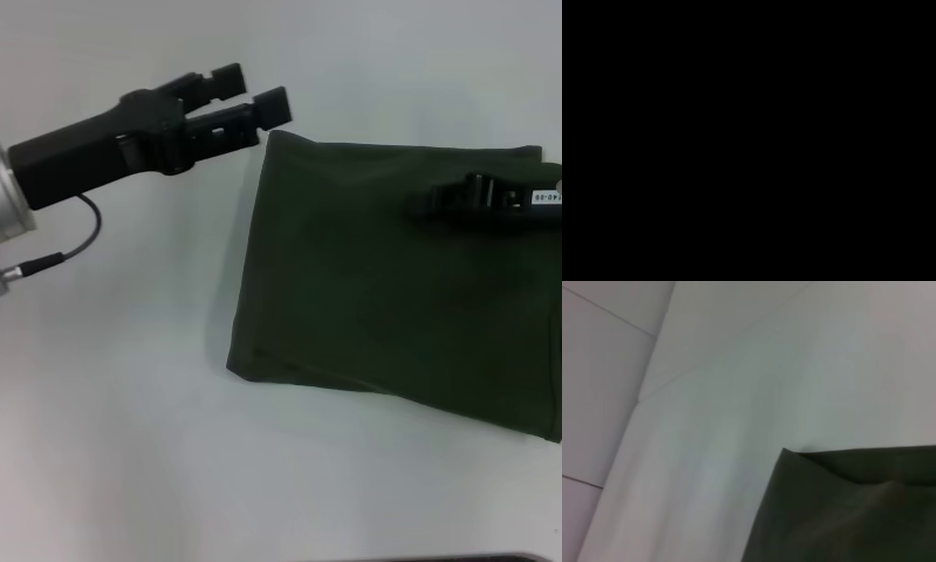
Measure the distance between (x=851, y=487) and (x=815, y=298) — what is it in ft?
0.767

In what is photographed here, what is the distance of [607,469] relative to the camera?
846 mm

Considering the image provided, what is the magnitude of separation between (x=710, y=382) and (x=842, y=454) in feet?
1.055

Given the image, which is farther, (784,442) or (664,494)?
(664,494)

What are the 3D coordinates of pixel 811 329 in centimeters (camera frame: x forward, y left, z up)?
(39.0, -6.5, 9.6)

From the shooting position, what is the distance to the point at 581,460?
818mm

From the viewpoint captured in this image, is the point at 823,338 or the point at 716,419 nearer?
the point at 823,338

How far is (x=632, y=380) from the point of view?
0.926 m

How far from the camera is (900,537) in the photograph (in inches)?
8.42

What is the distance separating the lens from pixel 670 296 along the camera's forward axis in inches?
40.56

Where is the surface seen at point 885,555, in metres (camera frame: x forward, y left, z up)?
(0.216, -0.078, -0.077)

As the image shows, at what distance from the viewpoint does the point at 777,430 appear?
0.367 meters

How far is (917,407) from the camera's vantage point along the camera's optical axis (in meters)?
0.246

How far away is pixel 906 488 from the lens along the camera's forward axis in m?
0.224

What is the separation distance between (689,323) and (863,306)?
0.510m

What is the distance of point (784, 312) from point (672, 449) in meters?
0.271

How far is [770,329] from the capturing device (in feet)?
1.528

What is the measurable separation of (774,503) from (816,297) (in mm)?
231

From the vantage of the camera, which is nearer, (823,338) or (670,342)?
(823,338)

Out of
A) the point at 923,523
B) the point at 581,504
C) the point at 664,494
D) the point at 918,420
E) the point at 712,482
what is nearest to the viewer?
the point at 923,523

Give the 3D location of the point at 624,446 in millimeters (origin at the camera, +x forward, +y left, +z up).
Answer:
(828, 275, -56)

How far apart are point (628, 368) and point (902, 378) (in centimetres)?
77.9

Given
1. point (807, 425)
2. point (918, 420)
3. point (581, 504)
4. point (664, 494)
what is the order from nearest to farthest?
1. point (918, 420)
2. point (807, 425)
3. point (664, 494)
4. point (581, 504)
